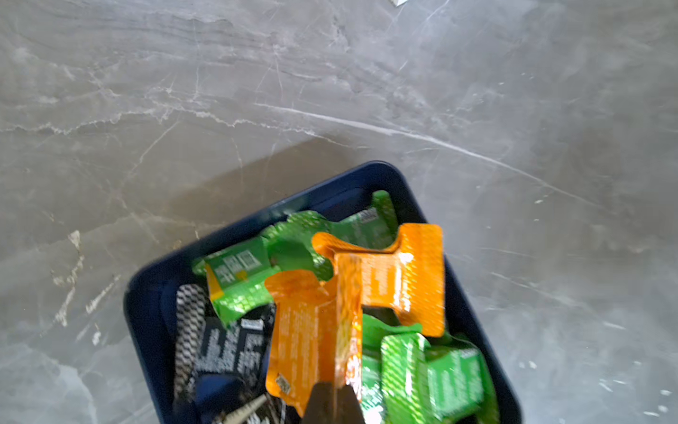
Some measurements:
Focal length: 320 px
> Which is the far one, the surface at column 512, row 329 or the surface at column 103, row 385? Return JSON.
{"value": "surface at column 512, row 329"}
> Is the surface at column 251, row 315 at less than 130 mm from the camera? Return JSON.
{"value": false}
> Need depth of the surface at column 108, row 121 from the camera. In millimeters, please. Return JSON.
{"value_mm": 247}
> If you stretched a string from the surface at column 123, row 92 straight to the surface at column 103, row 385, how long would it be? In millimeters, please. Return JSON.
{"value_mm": 207}
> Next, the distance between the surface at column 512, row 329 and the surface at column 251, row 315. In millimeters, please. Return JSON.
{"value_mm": 211}
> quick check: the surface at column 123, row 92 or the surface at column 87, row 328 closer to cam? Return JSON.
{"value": "surface at column 87, row 328"}
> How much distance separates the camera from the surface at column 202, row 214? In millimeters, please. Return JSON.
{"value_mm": 243}
